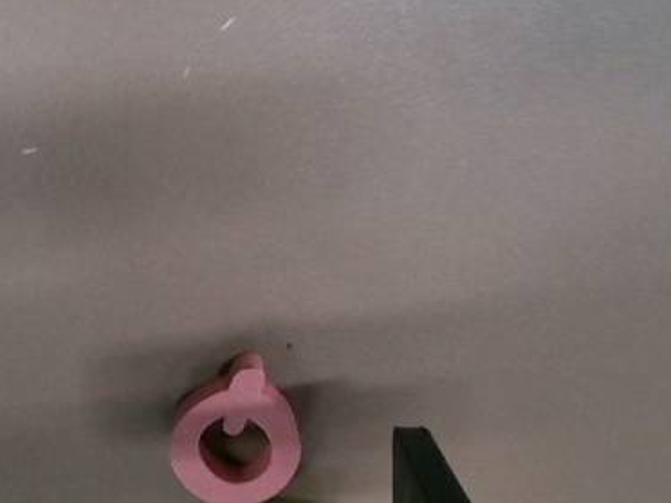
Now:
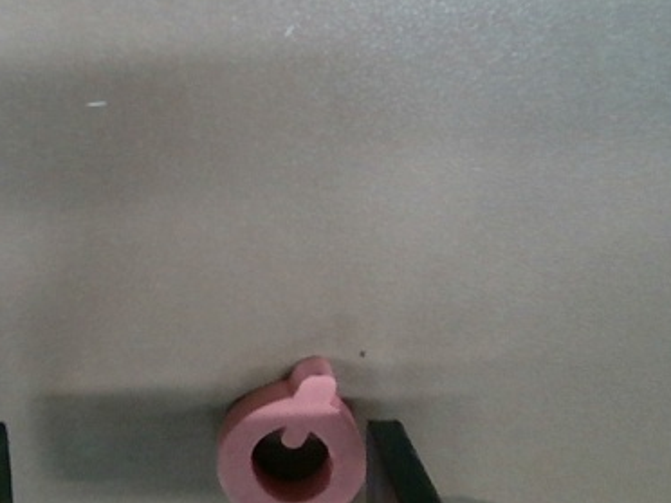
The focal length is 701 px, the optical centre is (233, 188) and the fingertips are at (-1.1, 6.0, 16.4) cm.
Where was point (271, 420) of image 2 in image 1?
[212, 412]
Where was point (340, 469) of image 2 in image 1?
[278, 450]
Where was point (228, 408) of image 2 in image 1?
[177, 403]
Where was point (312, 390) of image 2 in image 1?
[244, 382]
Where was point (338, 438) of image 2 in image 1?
[273, 424]
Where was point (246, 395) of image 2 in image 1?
[191, 391]
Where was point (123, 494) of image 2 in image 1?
[91, 488]
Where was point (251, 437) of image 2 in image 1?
[196, 428]
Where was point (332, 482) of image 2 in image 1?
[273, 462]
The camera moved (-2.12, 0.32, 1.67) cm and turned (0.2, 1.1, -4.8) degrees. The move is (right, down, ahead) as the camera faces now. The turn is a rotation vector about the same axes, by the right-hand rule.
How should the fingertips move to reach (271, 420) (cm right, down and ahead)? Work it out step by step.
Match in image 1: (212, 412)
Lens distortion: small
With the camera's turn undone = (212, 412) rotated by (-0.2, -1.1, 4.8) degrees = (180, 412)
Disparity in x = 180 - 271 = -91 px
Pixels from centre = 180 - 233 = -53 px
Depth = (focal length * move right - pixels from centre * move ahead) / disparity = (701 * (-2.12) - (-53) * 1.67) / (-91) = (-1486.12 - (-88.51)) / (-91) = -1397.61 / (-91) = 15.4 cm
Right of the camera = (x - centre x) * depth / focal length = (271 - 233) * 15.4 / 701 = 0.8 cm
Down from the camera = (y - centre y) * depth / focal length = (420 - 188) * 15.4 / 701 = 5.1 cm
Offset = (right, down, depth) - fingertips = (0.8, 5.1, 15.4) - (-1.1, 6.0, 16.4) = (1.9, -0.9, -1.0) cm
Between the fingers? yes
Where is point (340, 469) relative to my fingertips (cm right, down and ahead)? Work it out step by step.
Match in image 1: (278, 450)
Lens distortion: small
With the camera's turn undone = (278, 450) rotated by (-0.2, -1.1, 4.8) degrees = (242, 455)
Disparity in x = 242 - 340 = -98 px
Pixels from centre = 242 - 233 = 9 px
Depth = (focal length * move right - pixels from centre * move ahead) / disparity = (701 * (-2.12) - 9 * 1.67) / (-98) = (-1486.12 - 15.03) / (-98) = -1501.15 / (-98) = 15.3 cm
Right of the camera = (x - centre x) * depth / focal length = (340 - 233) * 15.3 / 701 = 2.3 cm
Down from the camera = (y - centre y) * depth / focal length = (469 - 188) * 15.3 / 701 = 6.1 cm
Offset = (right, down, depth) - fingertips = (2.3, 6.1, 15.3) - (-1.1, 6.0, 16.4) = (3.4, 0.1, -1.1) cm
Between the fingers? maybe
